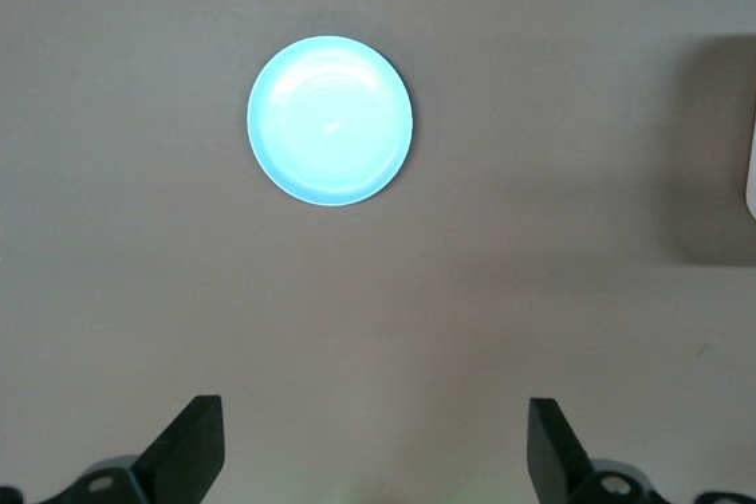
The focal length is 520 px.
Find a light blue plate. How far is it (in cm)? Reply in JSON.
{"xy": [330, 110], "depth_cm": 58.7}
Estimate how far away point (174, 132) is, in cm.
60.7
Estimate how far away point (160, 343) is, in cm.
66.7
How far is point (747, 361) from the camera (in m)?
0.632
